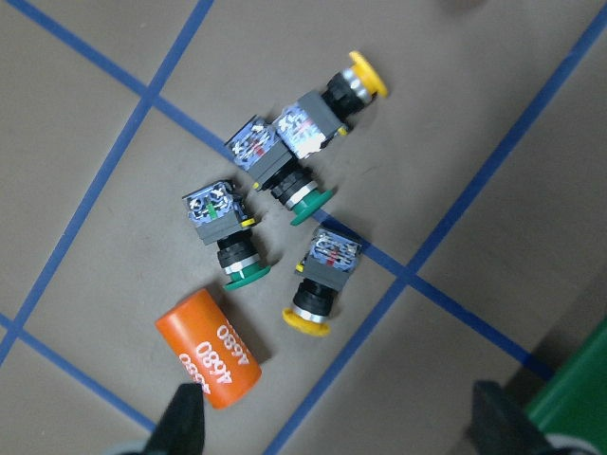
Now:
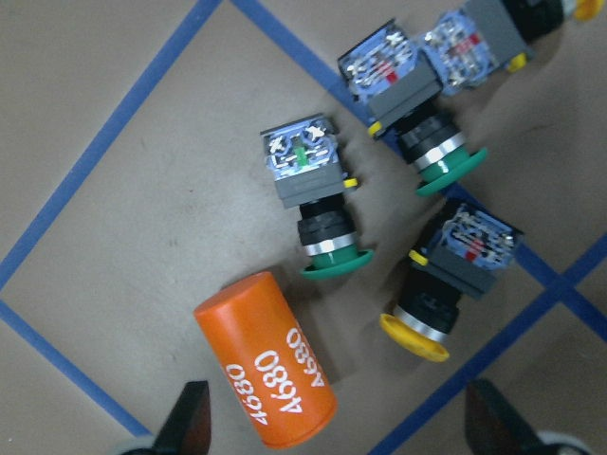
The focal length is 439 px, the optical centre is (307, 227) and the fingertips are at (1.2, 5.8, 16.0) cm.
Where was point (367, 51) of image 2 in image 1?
[242, 137]
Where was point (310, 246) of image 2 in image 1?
[226, 268]
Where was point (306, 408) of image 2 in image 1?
[235, 379]
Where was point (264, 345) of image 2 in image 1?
[200, 338]
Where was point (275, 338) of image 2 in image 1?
[208, 333]
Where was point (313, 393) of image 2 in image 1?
[240, 368]
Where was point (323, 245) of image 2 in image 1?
[235, 266]
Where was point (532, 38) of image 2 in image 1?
[345, 117]
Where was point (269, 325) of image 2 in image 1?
[203, 325]
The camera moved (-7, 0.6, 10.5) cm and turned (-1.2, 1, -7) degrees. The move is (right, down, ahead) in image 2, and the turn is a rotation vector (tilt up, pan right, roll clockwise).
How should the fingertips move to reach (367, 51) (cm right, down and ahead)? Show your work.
Same point in image 1: (242, 137)
Lens distortion: small
Corrected for the turn = (242, 137) rotated by (1.2, -1, 7) degrees = (246, 119)
Shift in x = 246 - 367 = -121 px
Pixels from centre = 246 - 307 = -61 px
Depth = (focal length · move right - pixels from centre · move ahead) / shift = (439 · (-7) - (-61) · 10.5) / (-121) = (-3073 - (-640.5)) / (-121) = -2432.5 / (-121) = 20.1 cm
Right of the camera = (x - centre x) · depth / focal length = (367 - 307) · 20.1 / 439 = 2.7 cm
Down from the camera = (y - centre y) · depth / focal length = (51 - 227) · 20.1 / 439 = -8.1 cm
From the fingertips = (right, down, depth) - fingertips = (2.7, -8.1, 20.1) - (1.2, 5.8, 16.0) = (1.5, -13.9, 4.1) cm
Would the fingertips close on that exact spot? no
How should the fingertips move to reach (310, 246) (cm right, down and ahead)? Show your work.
Same point in image 1: (226, 268)
Lens distortion: small
Corrected for the turn = (226, 268) rotated by (1.2, -1, 7) degrees = (214, 248)
Shift in x = 214 - 310 = -96 px
Pixels from centre = 214 - 307 = -93 px
Depth = (focal length · move right - pixels from centre · move ahead) / shift = (439 · (-7) - (-93) · 10.5) / (-96) = (-3073 - (-976.5)) / (-96) = -2096.5 / (-96) = 21.8 cm
Right of the camera = (x - centre x) · depth / focal length = (310 - 307) · 21.8 / 439 = 0.1 cm
Down from the camera = (y - centre y) · depth / focal length = (246 - 227) · 21.8 / 439 = 0.9 cm
From the fingertips = (right, down, depth) - fingertips = (0.1, 0.9, 21.8) - (1.2, 5.8, 16.0) = (-1.1, -4.9, 5.8) cm
Would the fingertips close on that exact spot? no
